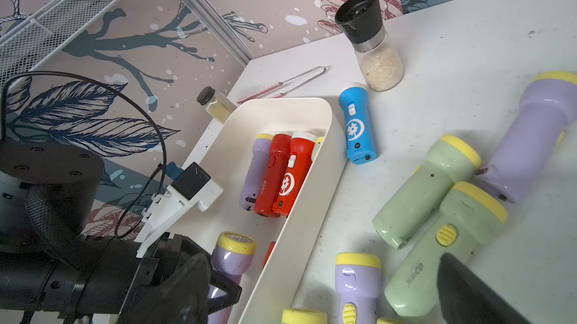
> Report fingertip-to-lilac flashlight seen at x=357, y=279 range. Use centimetres.
13.9 cm
> how much do we translate the arm in the plane normal to the approach direction to target the spice jar seen at x=357, y=18
Use centimetres.
Right by 4.1 cm, up by 8.1 cm
> How far must the jaws travel forward to reach the level of the spice jar seen at x=357, y=18 in centimetres?
25.6 cm
